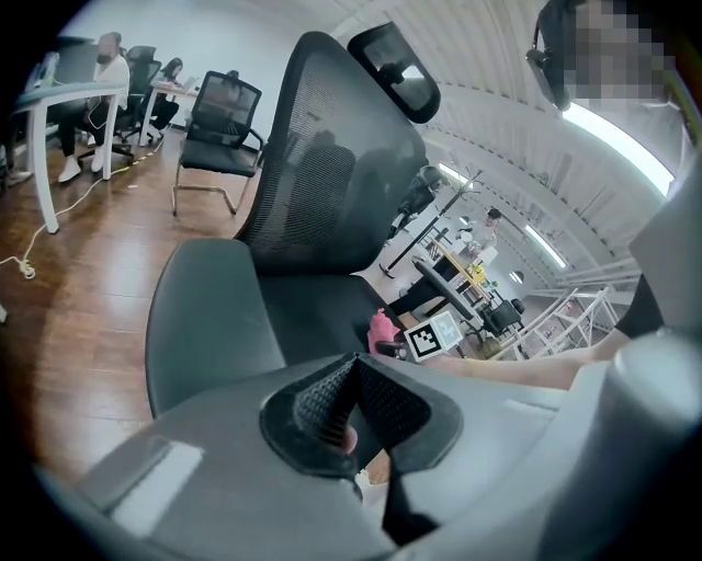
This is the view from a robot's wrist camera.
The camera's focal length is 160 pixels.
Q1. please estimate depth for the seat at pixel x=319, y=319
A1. Roughly 39.1 cm

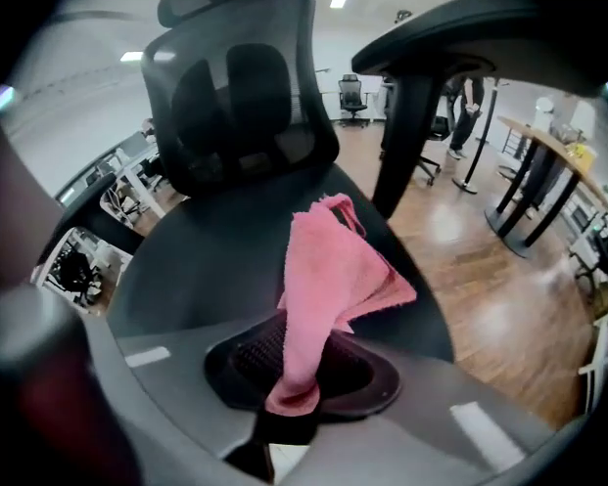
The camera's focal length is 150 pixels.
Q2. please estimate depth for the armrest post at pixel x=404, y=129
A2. Roughly 11.7 cm

